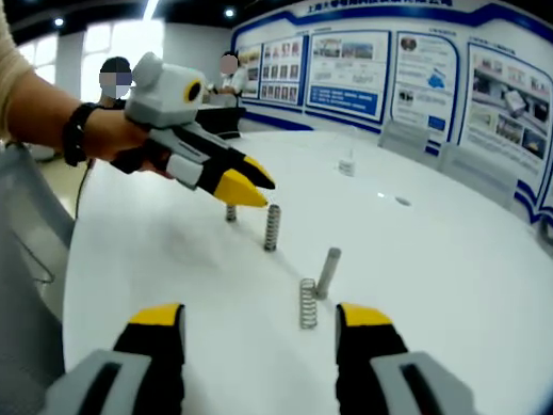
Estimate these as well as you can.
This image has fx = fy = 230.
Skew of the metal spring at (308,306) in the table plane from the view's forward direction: 1 deg
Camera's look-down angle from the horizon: 28 deg
